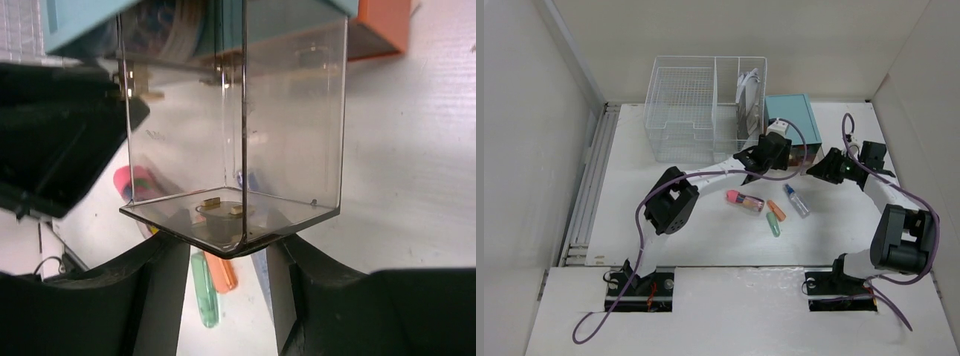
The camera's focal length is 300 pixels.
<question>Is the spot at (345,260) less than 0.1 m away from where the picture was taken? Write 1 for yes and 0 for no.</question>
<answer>0</answer>
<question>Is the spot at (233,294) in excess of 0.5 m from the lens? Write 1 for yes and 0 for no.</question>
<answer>0</answer>
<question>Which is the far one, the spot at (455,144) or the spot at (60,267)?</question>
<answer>the spot at (60,267)</answer>
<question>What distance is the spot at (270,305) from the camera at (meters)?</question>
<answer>0.062 m</answer>
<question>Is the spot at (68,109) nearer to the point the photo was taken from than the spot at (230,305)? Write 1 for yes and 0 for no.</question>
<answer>1</answer>
